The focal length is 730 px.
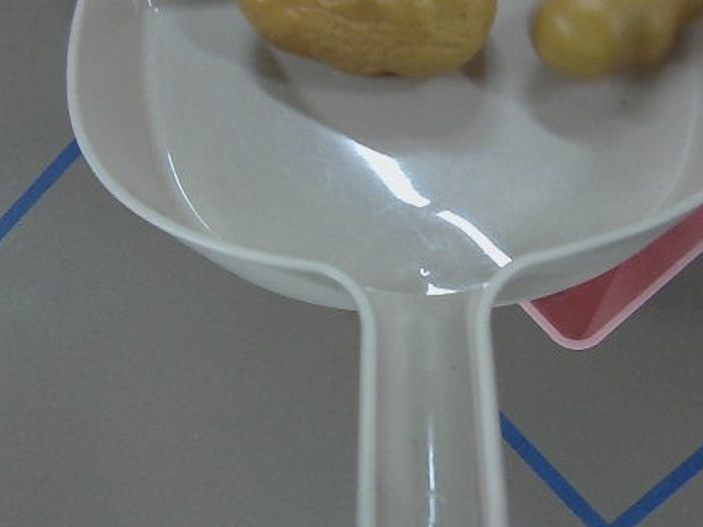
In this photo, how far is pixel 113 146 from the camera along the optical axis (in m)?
0.216

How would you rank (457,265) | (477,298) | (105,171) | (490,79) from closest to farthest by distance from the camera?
(477,298) → (105,171) → (457,265) → (490,79)

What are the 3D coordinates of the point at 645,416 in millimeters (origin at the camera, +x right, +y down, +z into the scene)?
(165, 86, 403)

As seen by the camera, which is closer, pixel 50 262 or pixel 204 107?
pixel 204 107

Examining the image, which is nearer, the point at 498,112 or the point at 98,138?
the point at 98,138

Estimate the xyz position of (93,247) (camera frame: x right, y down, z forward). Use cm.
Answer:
(-15.9, -1.0, 45.6)

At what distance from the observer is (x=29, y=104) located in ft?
1.499

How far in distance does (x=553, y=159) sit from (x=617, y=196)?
0.077ft

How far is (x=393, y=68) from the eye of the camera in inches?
8.85

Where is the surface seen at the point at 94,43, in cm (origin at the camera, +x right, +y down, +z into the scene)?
(-7.9, -6.8, 23.0)

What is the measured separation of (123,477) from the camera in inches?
18.16

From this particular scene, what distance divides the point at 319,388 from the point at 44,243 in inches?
7.61

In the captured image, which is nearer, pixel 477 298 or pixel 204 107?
pixel 477 298

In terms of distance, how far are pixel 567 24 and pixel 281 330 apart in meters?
0.272

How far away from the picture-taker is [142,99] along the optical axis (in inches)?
9.55

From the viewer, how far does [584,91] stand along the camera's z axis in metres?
0.236

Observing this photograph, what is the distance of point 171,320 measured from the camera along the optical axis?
450mm

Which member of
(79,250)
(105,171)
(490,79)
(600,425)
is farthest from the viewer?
(79,250)

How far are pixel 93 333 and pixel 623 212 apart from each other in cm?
34.6

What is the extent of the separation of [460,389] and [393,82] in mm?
124

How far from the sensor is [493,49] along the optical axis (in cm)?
24.3

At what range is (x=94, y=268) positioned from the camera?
17.98 inches

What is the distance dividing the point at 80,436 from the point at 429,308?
0.368 metres
